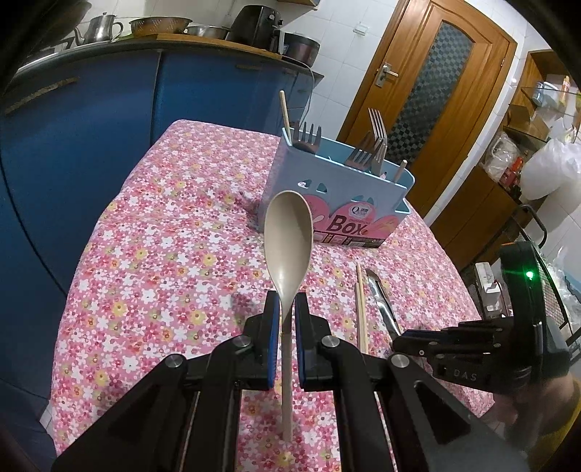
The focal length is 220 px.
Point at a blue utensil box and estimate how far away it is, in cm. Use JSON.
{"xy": [356, 207], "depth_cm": 23.9}
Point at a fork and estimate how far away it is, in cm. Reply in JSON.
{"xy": [309, 145], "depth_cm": 18.3}
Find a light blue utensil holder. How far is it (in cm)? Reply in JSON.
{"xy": [321, 174], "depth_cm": 20.4}
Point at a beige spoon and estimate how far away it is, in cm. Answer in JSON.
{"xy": [289, 218], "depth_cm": 14.6}
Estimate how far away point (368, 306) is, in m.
0.23
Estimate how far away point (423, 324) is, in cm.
22.6
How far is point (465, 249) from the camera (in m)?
0.95
